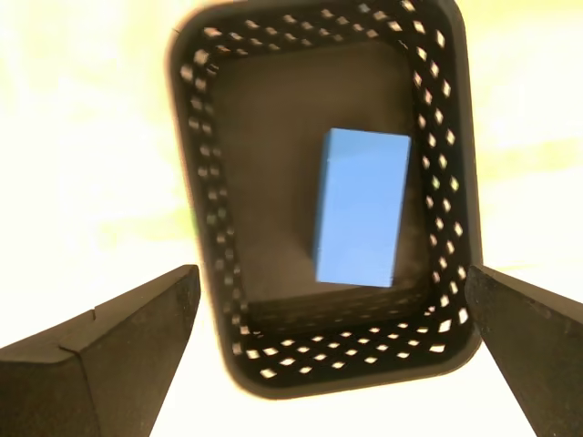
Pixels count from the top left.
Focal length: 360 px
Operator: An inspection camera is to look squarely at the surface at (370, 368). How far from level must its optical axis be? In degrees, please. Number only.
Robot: 4
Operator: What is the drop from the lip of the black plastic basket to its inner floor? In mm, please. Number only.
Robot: 55
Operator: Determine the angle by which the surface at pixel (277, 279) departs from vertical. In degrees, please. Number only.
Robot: 90
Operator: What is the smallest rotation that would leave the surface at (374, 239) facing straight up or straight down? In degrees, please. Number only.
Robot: 1
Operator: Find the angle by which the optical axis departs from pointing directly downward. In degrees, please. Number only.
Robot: 9
